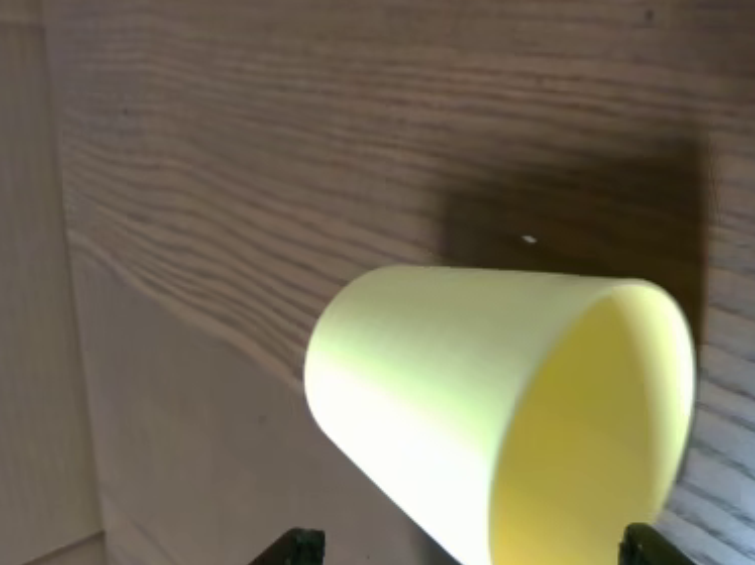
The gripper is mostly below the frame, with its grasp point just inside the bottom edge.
The approach depth from the fingertips to the yellow cup at (501, 380) is about 35 millimeters.
To line the gripper up with the yellow cup at (501, 380), it should move 10 millimeters right and 10 millimeters up.
